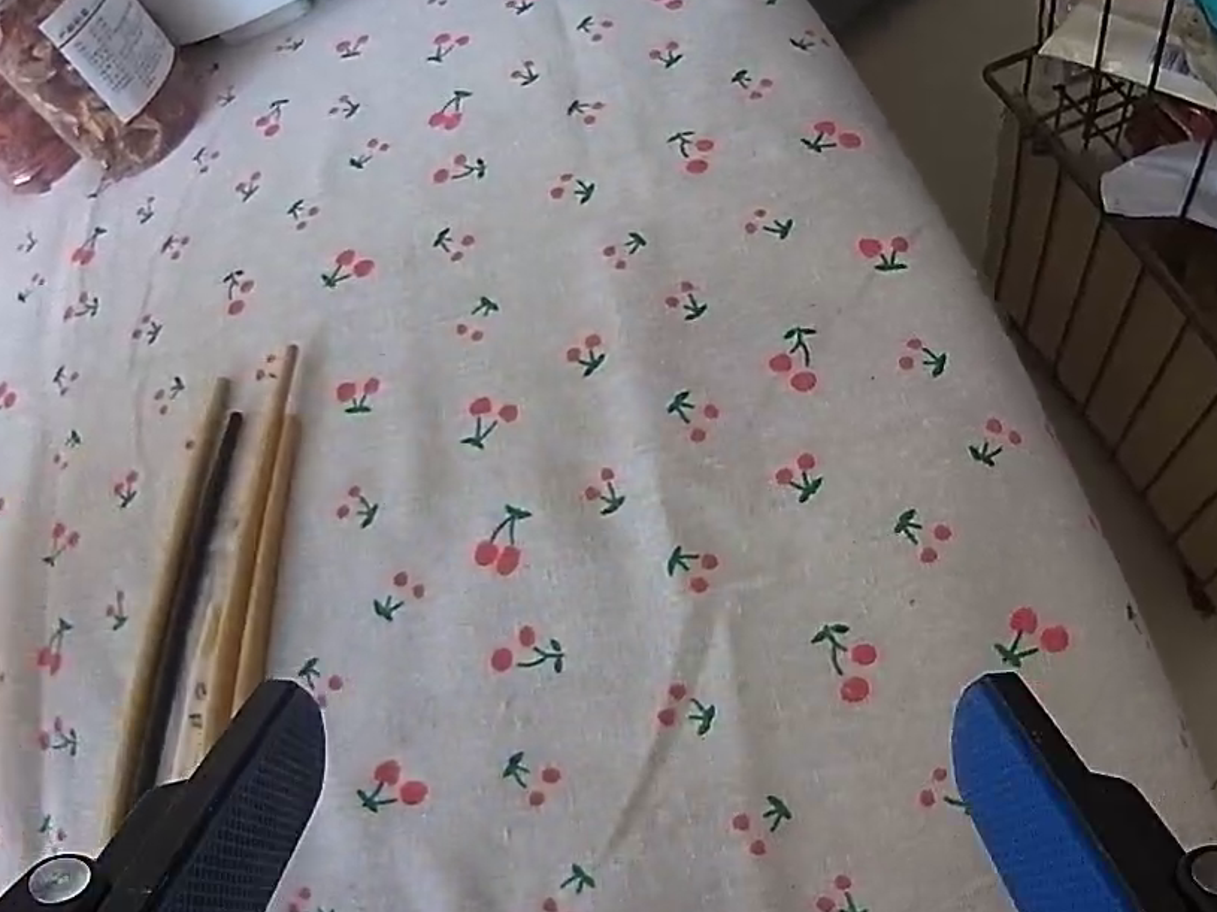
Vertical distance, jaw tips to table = 2.7 inches.
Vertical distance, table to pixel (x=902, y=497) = 0.0 inches.
